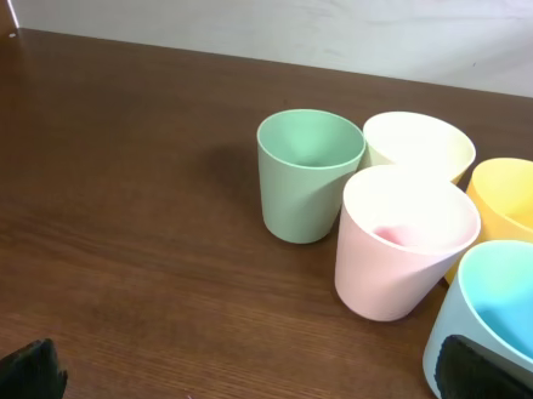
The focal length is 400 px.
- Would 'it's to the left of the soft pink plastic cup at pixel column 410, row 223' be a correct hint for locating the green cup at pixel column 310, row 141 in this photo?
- yes
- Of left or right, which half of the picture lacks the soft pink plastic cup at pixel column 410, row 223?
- left
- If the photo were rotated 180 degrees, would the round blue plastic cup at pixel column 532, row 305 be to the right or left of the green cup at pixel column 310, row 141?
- left
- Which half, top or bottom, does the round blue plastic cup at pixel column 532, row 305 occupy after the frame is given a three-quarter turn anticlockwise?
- bottom
